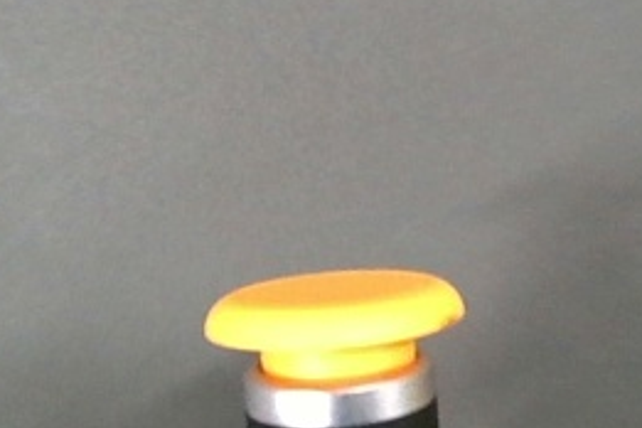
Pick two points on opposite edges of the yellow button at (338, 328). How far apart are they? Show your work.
Actual size ≈ 3.5 cm
Opposite edges: (205, 328), (443, 328)
Apparent size = 443 - 205 = 238 px
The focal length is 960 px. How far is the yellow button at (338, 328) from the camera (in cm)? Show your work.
Depth = focal length × actual size / apparent size = 960 × 3.5 / 238 = 14.1 cm
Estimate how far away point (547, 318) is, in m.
0.248
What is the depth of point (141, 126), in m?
0.241
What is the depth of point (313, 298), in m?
0.141
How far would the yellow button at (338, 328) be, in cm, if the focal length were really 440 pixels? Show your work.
Depth = focal length × actual size / apparent size = 440 × 3.5 / 238 = 6.5 cm
